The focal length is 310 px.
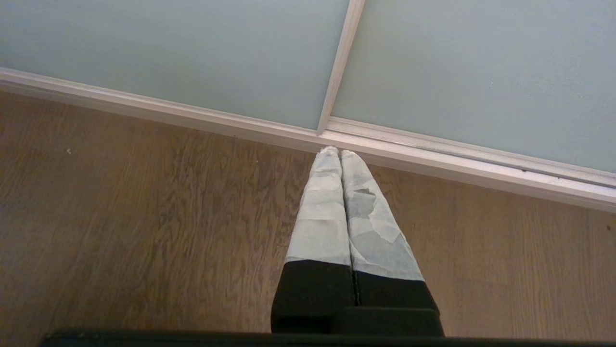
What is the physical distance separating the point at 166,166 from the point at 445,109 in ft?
1.985

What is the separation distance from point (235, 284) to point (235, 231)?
4.45 inches

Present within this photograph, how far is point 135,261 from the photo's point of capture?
2.109ft

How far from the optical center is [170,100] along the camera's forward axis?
2.192 feet

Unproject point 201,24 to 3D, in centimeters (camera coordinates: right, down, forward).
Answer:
(-14.7, -20.5, 41.9)

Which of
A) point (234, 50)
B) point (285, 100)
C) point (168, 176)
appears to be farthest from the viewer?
point (168, 176)

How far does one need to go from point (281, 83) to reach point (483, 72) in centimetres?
31.0

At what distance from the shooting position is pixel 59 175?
2.232 ft

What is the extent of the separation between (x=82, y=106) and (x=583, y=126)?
1.053 metres

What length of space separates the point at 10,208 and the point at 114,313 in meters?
0.323

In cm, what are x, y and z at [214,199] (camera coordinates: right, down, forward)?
(-21.4, 5.7, 70.0)

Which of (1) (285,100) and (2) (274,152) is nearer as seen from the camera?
(1) (285,100)

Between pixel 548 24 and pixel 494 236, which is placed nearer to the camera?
pixel 548 24

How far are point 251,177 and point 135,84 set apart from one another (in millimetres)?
306

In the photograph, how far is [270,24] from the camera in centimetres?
39.7

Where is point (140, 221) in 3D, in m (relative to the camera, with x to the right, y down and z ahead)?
(-0.369, 0.104, 0.669)

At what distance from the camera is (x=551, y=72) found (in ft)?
1.382

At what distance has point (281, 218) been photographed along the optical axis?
2.307ft

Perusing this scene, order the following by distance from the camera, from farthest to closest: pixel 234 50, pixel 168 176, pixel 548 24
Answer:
pixel 168 176 > pixel 234 50 > pixel 548 24

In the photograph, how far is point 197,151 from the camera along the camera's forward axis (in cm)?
73.0

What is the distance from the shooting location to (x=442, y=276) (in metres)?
0.713

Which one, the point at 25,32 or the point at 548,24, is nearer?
the point at 548,24

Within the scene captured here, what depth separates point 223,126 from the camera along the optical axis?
0.721m
